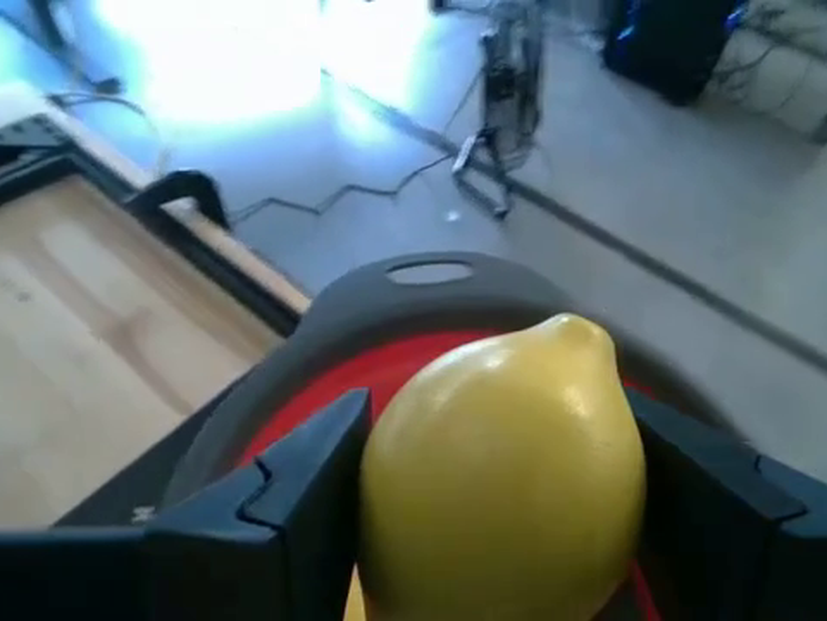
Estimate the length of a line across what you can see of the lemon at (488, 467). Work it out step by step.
Actual size ~ 4.2 cm
Edge pixels: (360, 467), (645, 467)
Size in pixels = 645 - 360 = 285 px
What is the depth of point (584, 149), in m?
2.152
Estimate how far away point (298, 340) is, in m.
0.198
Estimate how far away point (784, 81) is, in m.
2.555
